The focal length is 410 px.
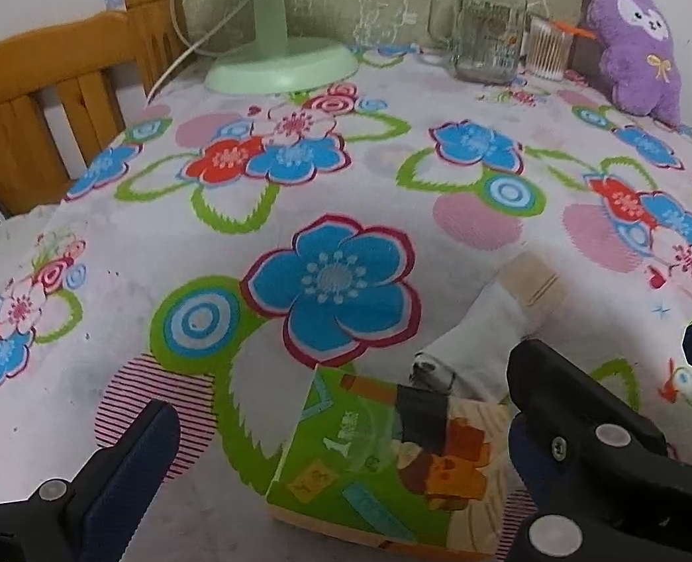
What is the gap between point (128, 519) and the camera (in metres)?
0.072

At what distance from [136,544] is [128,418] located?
0.054m

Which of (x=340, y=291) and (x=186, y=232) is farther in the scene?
(x=186, y=232)

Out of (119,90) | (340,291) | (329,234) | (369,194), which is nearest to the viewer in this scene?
(340,291)

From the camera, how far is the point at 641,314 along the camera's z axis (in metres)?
0.178

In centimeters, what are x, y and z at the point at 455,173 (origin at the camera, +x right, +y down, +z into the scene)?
(7.4, -7.3, 26.2)

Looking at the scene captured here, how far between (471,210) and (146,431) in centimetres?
20.7

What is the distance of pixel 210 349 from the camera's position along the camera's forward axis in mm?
170

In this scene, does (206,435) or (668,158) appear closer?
(206,435)

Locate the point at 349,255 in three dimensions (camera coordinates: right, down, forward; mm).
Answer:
(2, -13, 208)

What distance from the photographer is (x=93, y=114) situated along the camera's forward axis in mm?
509

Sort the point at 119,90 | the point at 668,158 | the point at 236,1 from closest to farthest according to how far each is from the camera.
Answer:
the point at 668,158, the point at 236,1, the point at 119,90

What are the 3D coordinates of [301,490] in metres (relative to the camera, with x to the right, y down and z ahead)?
(-0.013, 0.060, 0.107)

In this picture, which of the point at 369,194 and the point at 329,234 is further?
the point at 369,194

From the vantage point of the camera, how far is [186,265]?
0.205 m

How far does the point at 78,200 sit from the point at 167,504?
0.782ft

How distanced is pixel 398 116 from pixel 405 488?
0.295m

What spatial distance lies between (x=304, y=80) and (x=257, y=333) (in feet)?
0.970

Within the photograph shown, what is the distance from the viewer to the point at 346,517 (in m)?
0.102

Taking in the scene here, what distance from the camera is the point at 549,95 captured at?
15.12 inches

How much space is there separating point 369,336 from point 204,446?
0.082m

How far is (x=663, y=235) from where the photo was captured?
22.3 centimetres

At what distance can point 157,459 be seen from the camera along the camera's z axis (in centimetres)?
9.1
